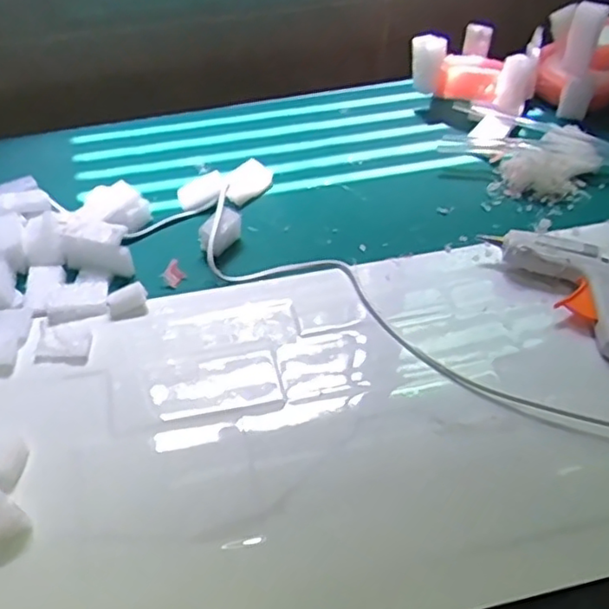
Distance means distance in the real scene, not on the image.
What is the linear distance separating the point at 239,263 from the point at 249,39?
41.7cm

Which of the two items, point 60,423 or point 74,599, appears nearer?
point 74,599

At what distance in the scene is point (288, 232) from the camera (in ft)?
2.03

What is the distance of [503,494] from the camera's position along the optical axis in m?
0.44

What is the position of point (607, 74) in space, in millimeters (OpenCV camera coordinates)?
(337, -256, 726)

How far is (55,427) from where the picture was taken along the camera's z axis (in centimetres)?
46.0

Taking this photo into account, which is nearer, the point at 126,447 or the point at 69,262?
the point at 126,447

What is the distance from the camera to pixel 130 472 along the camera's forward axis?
1.446ft

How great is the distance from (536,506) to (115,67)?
73.0 centimetres

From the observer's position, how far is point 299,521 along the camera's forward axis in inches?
16.70

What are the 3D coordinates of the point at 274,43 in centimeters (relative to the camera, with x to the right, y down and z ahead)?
(-4.2, -35.2, 87.7)

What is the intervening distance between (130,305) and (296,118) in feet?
1.11

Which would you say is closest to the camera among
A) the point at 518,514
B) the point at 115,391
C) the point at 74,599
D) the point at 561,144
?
the point at 74,599

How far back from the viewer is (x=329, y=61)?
888 mm

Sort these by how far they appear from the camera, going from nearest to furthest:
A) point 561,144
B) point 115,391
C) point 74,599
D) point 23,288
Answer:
point 74,599, point 115,391, point 23,288, point 561,144

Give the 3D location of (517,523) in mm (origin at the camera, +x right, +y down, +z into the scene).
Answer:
(142, 147, 423)

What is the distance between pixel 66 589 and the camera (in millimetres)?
386

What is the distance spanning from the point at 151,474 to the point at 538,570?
26.4 centimetres

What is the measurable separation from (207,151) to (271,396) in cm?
33.0

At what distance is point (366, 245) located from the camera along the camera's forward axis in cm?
60.5

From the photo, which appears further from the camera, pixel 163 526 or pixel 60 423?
pixel 60 423

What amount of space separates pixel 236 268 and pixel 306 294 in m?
0.08

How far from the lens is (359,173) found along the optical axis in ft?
2.23
